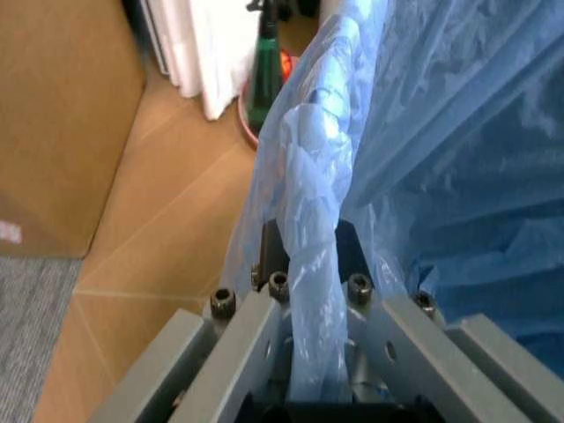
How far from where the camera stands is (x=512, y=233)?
0.659 ft

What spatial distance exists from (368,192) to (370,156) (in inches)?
1.06

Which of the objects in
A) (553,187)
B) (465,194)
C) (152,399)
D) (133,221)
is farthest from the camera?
(133,221)

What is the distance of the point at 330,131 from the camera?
0.348ft

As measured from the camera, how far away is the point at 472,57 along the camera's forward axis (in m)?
0.170

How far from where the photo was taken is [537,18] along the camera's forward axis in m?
0.155

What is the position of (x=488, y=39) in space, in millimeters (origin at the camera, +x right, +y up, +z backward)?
(121, 75, -163)

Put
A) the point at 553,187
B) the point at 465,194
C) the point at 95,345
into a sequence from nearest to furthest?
the point at 553,187 < the point at 465,194 < the point at 95,345

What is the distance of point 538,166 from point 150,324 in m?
0.467

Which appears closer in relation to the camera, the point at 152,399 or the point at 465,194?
the point at 152,399

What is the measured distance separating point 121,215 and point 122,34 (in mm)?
249

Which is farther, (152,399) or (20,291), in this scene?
(20,291)

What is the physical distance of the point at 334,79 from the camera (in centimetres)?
11.4

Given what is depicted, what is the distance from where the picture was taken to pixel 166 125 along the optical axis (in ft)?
1.910

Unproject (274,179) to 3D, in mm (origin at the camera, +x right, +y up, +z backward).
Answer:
(-2, 11, -123)

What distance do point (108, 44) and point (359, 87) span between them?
50.7 cm

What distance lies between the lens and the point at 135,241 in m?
0.485

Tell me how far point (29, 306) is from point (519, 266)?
61.1 centimetres

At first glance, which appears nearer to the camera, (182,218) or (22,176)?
(22,176)

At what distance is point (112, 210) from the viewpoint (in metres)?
0.506

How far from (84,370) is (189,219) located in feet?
0.734

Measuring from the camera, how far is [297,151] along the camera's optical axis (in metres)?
0.101

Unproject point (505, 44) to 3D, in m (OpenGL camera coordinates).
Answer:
(0.129, 0.072, -0.161)
